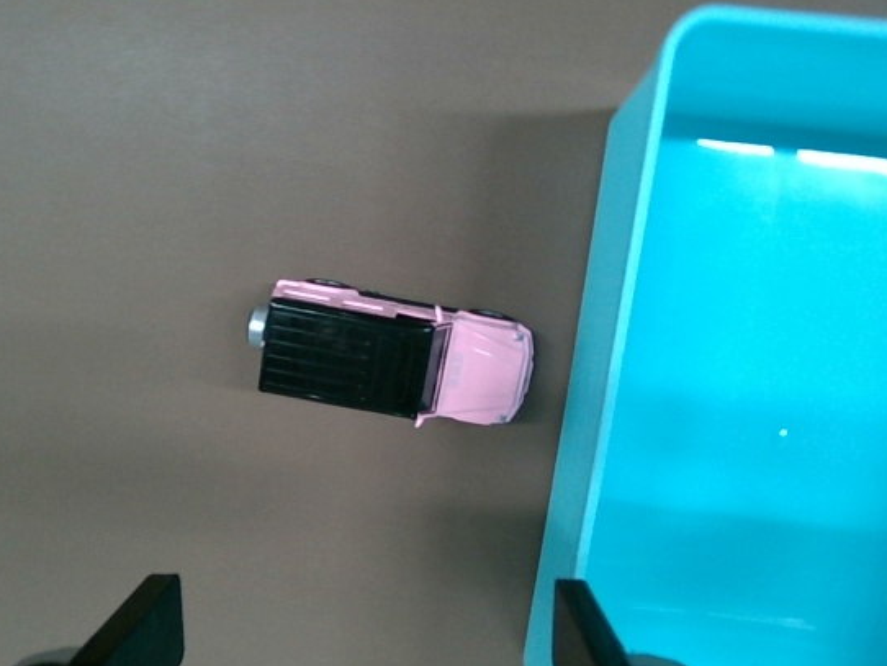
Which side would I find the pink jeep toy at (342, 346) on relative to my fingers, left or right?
Left, as far as I can tell.
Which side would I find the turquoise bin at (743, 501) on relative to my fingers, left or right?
Right, as far as I can tell.
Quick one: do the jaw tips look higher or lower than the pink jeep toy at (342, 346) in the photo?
The jaw tips are lower in the photo.
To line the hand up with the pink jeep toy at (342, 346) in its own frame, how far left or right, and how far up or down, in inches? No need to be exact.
You'd move 1 inch left and 2 inches up.
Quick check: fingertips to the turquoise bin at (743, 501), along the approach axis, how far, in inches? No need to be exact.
It's 6 inches.
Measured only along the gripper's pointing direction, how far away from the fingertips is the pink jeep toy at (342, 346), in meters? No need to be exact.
0.12 meters forward.
